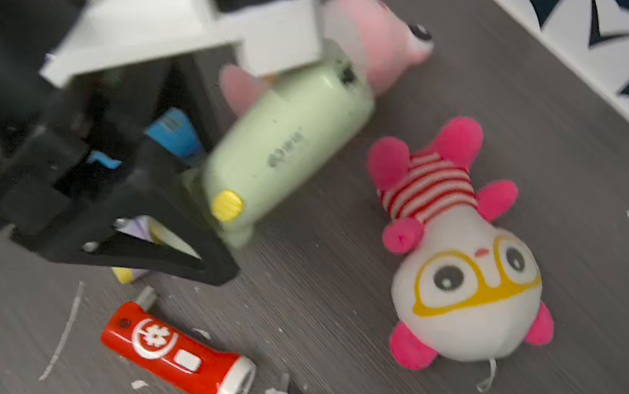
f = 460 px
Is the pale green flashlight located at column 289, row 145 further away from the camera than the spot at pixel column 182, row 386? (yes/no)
No.
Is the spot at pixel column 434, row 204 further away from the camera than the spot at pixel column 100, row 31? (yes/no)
Yes.
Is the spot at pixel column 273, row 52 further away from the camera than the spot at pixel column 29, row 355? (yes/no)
No.
